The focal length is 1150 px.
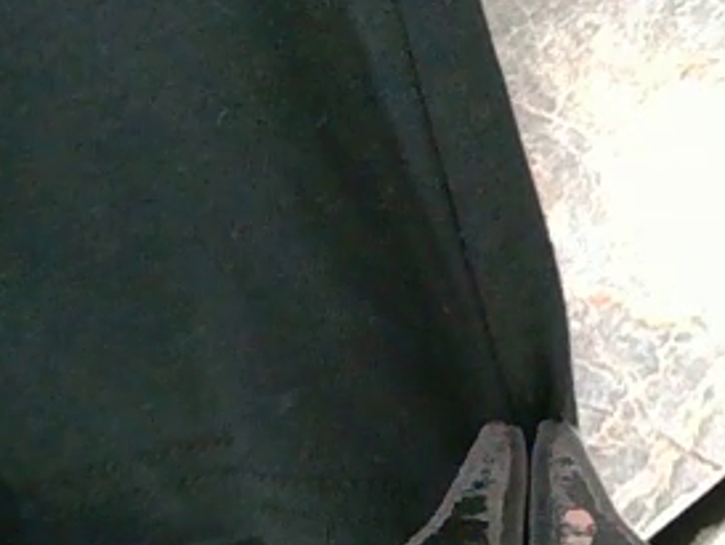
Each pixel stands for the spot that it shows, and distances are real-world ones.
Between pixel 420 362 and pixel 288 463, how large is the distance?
0.079ft

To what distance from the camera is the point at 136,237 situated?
0.558 ft

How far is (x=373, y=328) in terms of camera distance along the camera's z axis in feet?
0.549

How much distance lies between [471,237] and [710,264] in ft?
0.116

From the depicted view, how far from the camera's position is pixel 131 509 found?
17.3cm

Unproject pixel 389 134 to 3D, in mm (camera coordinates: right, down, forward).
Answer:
(4, -19, 165)

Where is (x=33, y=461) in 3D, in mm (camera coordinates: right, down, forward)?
(-47, 27, 174)

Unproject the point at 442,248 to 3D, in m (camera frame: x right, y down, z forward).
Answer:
(0.012, -0.003, 0.167)

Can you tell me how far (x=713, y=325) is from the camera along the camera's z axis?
0.539ft

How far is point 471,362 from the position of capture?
6.60 inches

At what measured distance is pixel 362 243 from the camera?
16.6 cm

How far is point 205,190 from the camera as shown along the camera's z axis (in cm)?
16.7

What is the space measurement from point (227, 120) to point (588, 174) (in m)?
0.052

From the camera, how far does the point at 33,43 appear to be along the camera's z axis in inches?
6.69

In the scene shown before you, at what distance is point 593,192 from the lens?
164 mm
